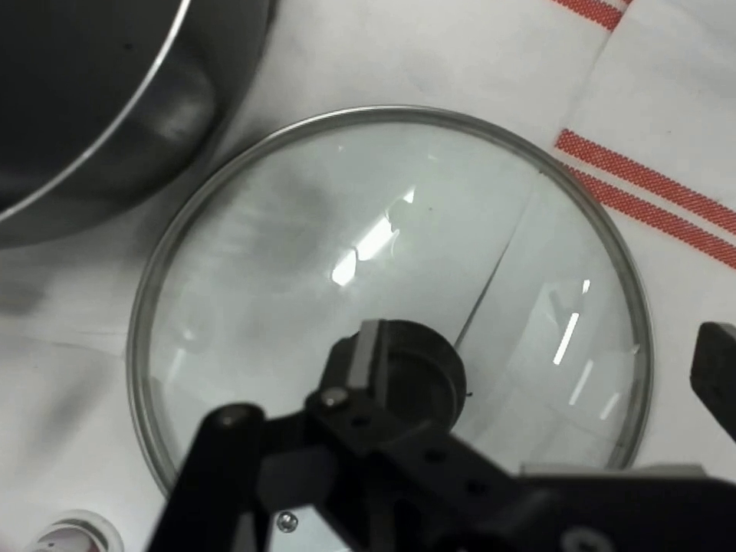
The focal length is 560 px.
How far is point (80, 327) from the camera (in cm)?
27.9
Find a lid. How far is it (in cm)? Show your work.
Position in the image: (392, 213)
Endpoints: (135, 306), (638, 279)
Size in the image = √((638 − 135)² + (306 − 279)²) = 504 px
Real size ≈ 24.4 cm
Depth = focal length × real size / size in the image = 560 × 24.4 / 504 = 27.1 cm
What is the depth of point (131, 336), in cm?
27.4
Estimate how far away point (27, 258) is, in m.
0.273
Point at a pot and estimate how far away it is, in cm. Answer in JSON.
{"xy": [96, 87], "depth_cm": 26.2}
